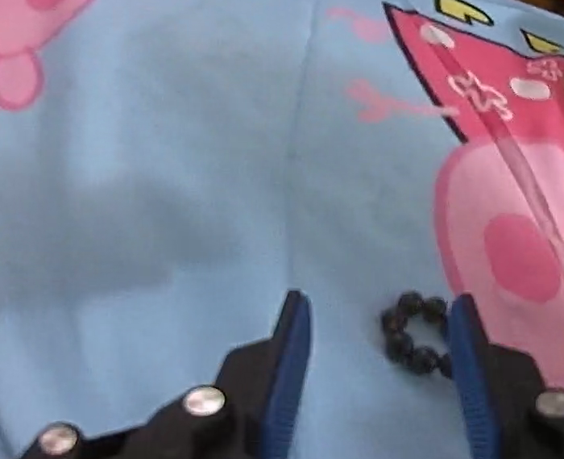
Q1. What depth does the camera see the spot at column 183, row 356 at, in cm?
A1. ~14.4cm

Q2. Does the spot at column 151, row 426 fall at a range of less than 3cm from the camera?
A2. no

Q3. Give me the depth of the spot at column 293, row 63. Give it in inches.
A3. ~9.4in

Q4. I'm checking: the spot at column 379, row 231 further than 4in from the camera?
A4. yes

